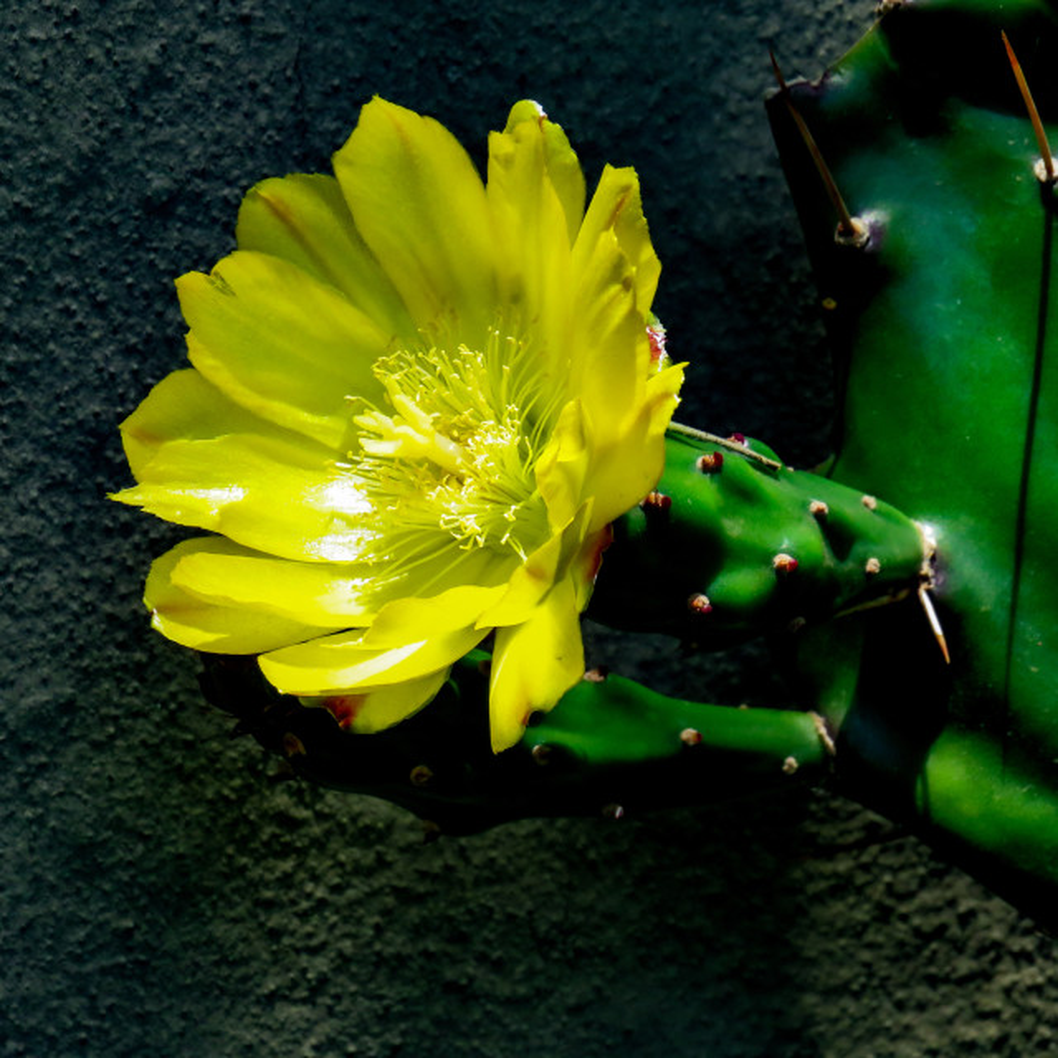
Operator: Distance from camera to the green cactus pad @ x=749, y=549: does it exceed 40 centimetres?
Robot: No.
Operator: How far is the flower center from me, looking through this camera? Write numbers in words.
Robot: Twenty-nine centimetres.
Operator: Looking at this photo, what's the depth of the green cactus segment @ x=554, y=756? Write numbers in words.
Robot: Twenty-nine centimetres.
Operator: The yellow petal @ x=531, y=243 from the yellow cactus flower @ x=409, y=422, distance? Write numbers in words.
Robot: Three centimetres.
Operator: what depth is the thorn @ x=834, y=194 at
Write numbers in words.
Robot: Thirty-one centimetres.
Operator: Tell me the distance from the camera to the yellow cactus flower. Write numbers in words.
Robot: Twenty-nine centimetres.
Operator: Report the depth difference of point x=857, y=91 with respect to point x=630, y=366. Write numbers in words.
Robot: Five centimetres.
Operator: What's the distance to the yellow petal @ x=531, y=243 from the camera position? Write numbers in words.
Robot: Twenty-eight centimetres.
